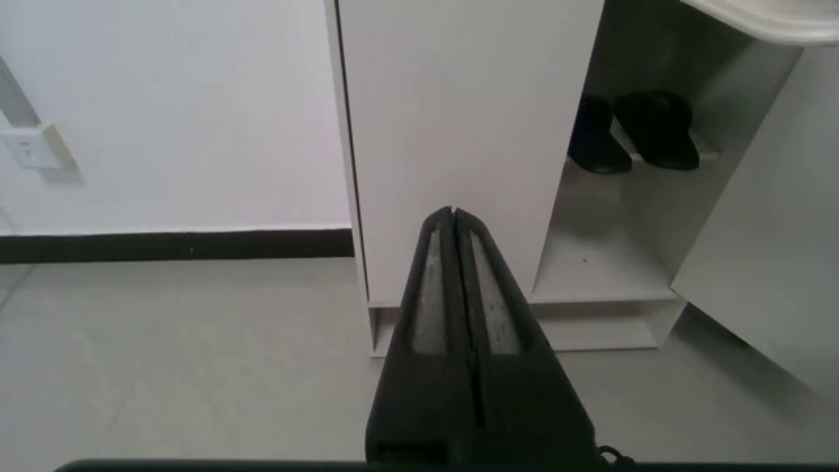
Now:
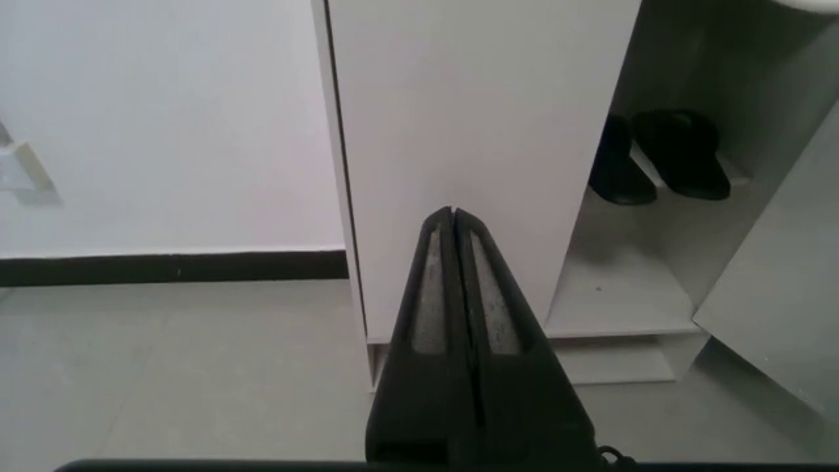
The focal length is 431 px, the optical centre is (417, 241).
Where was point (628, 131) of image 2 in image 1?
[610, 110]
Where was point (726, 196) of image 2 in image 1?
[696, 166]
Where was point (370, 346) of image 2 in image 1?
[372, 310]
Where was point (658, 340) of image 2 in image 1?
[640, 309]
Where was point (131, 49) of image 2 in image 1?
[152, 35]
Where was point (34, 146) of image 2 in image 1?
[60, 127]
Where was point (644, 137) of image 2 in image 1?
[624, 115]
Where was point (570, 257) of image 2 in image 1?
[556, 233]
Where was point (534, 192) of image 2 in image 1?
[519, 159]
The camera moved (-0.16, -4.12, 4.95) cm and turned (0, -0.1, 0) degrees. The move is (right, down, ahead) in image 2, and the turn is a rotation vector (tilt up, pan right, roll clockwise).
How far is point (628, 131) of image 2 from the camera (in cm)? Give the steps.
Same point in image 1: (610, 110)
Lens distortion: small
Corrected for the turn = (610, 110) rotated by (0, 0.1, 0) degrees = (611, 110)
Shift in y = 110 - 131 = -21 px
Pixels from centre = 110 - 241 = -131 px
Depth = (focal length * move down - pixels from centre * move ahead) / shift = (431 * (-4.12) - (-131) * 4.95) / (-21) = (-1775.72 - (-648.45)) / (-21) = -1127.27 / (-21) = 53.7 cm
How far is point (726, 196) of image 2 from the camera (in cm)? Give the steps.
Same point in image 1: (696, 166)
Lens distortion: small
Corrected for the turn = (696, 166) rotated by (0, 0.1, 0) degrees = (697, 166)
Shift in y = 166 - 196 = -30 px
Pixels from centre = 166 - 241 = -75 px
Depth = (focal length * move down - pixels from centre * move ahead) / shift = (431 * (-4.12) - (-75) * 4.95) / (-30) = (-1775.72 - (-371.25)) / (-30) = -1404.47 / (-30) = 46.8 cm
